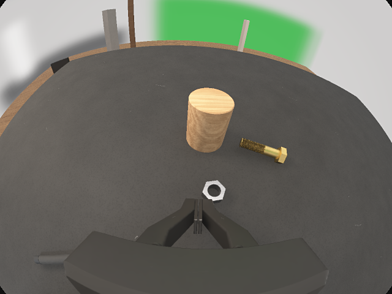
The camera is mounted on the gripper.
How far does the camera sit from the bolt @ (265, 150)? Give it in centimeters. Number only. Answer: 16.2
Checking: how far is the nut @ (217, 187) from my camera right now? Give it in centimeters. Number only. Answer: 13.9
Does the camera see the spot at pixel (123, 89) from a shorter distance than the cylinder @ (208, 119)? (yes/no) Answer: no
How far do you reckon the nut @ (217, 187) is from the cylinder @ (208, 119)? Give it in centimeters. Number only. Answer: 6.5
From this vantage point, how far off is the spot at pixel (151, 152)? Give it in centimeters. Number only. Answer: 16.3
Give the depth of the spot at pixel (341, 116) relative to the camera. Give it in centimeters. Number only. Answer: 29.9
